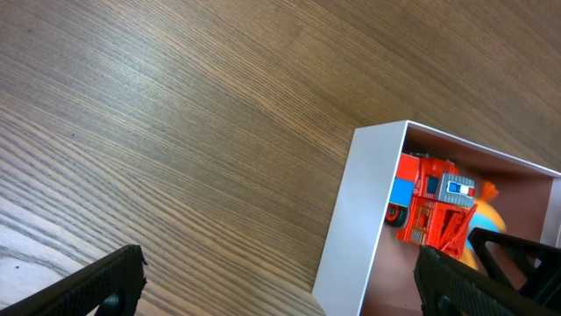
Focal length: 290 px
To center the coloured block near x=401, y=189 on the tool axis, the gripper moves 11.4 cm right and 7.1 cm down.
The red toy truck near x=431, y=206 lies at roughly 26.0 cm from the camera.
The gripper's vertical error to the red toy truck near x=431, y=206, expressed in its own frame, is 8.2 cm down.
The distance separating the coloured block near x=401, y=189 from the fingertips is 20.7 cm.
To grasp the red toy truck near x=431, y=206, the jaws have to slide right.
